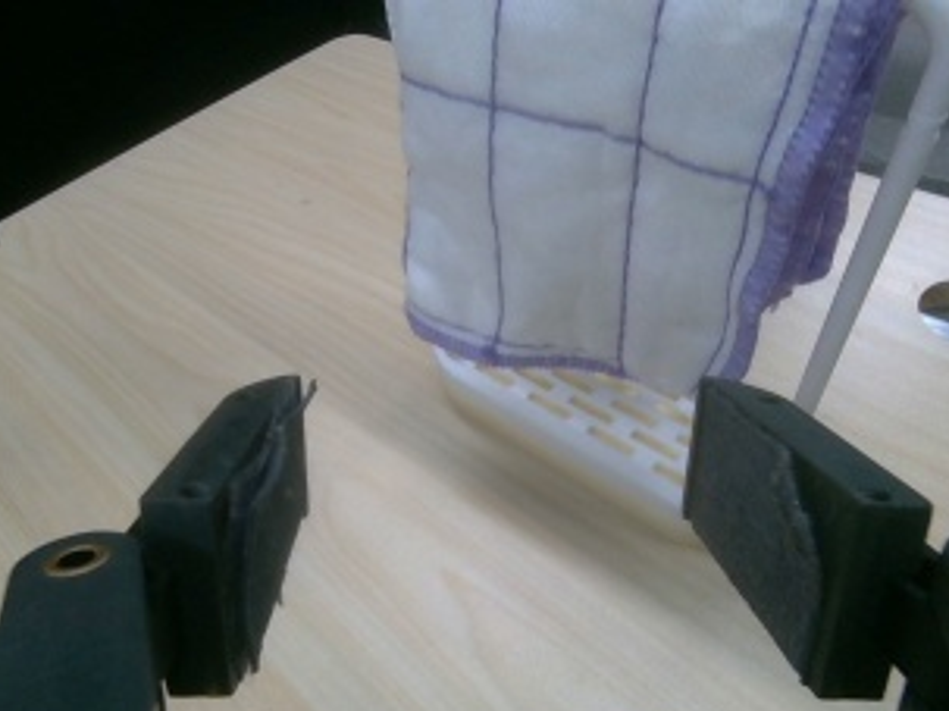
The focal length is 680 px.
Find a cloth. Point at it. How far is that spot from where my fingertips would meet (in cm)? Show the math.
Where the fingertips would meet: at (487, 415), depth ≈ 11.2 cm
Cloth: at (602, 173), depth ≈ 18.9 cm
Forward = object depth - fingertip depth = 18.9 - 11.2 = 7.7 cm
Right of the fingertips ≈ 3.8 cm
Down from the fingertips ≈ -6.3 cm
Total distance = √(forward² + right² + down²) = √(7.7² + 3.8² + (-6.3)²) = 10.6 cm
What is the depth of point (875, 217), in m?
0.167
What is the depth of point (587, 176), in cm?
19.2
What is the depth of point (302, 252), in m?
0.423
